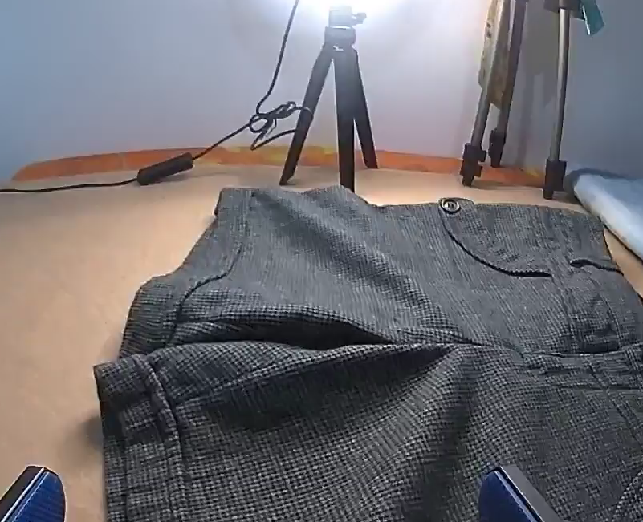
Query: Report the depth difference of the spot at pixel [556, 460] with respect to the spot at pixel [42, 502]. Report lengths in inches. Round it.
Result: The spot at pixel [556, 460] is more remote from the camera than the spot at pixel [42, 502] by 6 inches.
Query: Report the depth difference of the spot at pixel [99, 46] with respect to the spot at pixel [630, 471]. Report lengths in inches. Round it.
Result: The spot at pixel [99, 46] is more remote from the camera than the spot at pixel [630, 471] by 14 inches.
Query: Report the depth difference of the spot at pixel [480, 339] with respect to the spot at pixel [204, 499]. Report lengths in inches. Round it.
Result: The spot at pixel [480, 339] is more remote from the camera than the spot at pixel [204, 499] by 3 inches.
